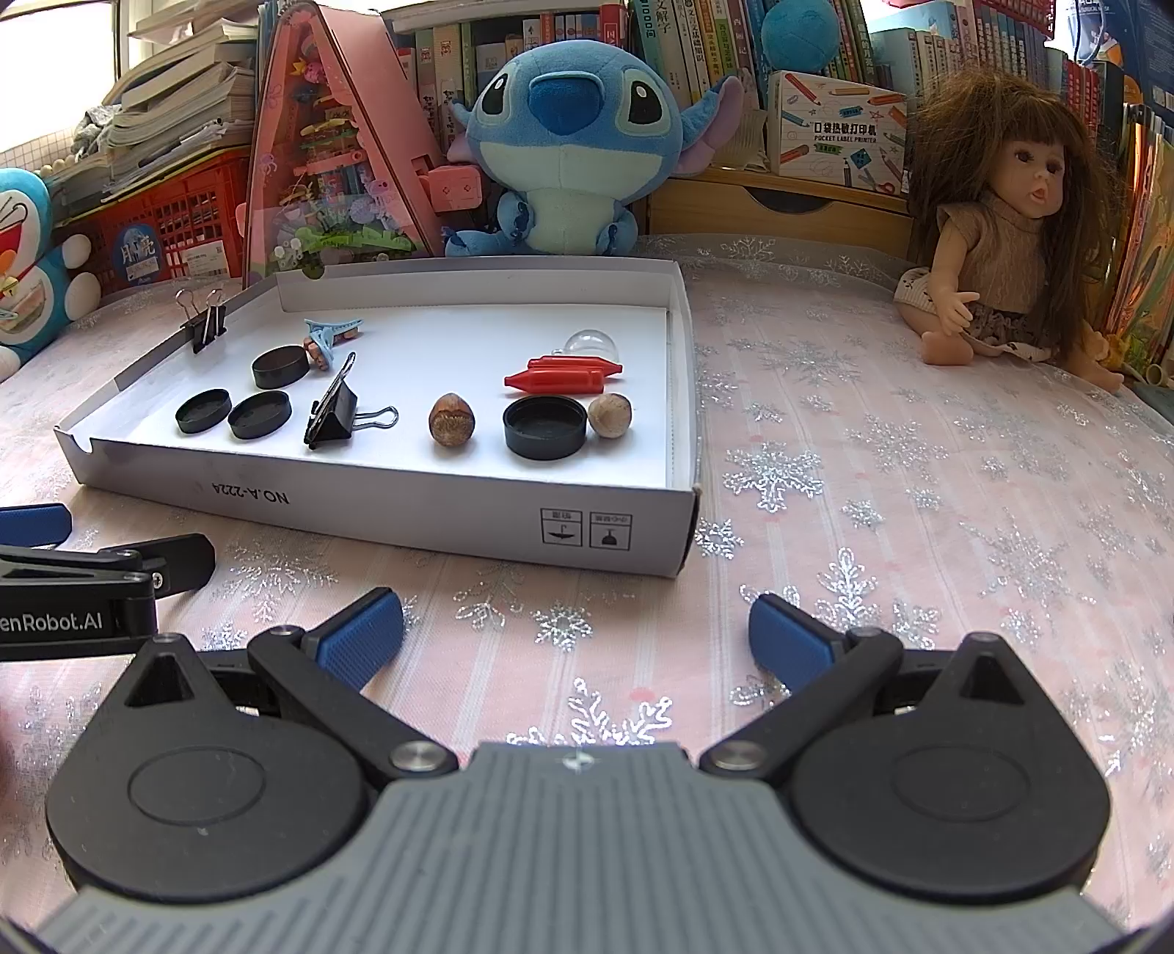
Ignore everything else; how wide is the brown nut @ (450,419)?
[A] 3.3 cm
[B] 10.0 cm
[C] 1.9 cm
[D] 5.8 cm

C

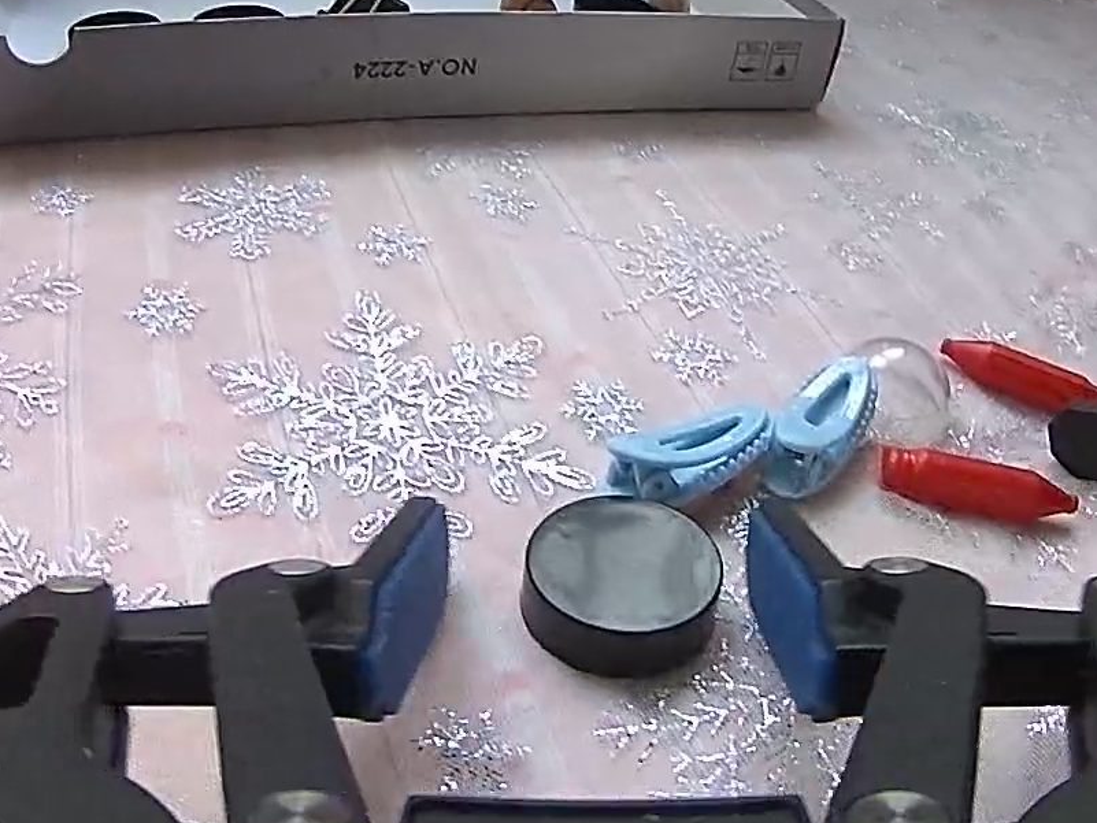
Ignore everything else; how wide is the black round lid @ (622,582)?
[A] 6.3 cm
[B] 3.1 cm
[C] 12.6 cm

B

